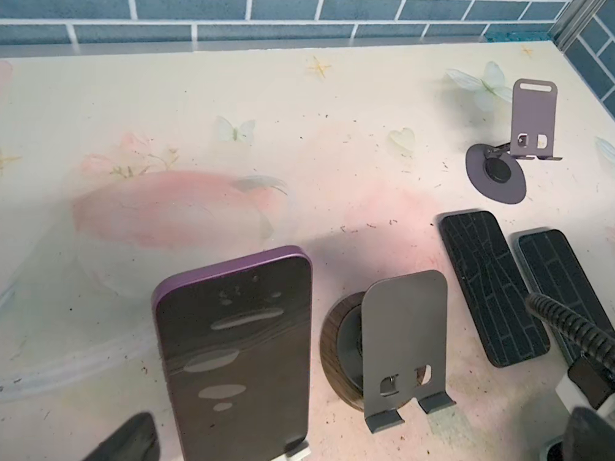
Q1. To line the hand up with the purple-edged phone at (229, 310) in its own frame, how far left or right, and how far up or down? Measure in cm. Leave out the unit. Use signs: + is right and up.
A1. [-5.9, -4.4]

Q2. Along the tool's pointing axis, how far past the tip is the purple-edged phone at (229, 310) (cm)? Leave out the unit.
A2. 7.9

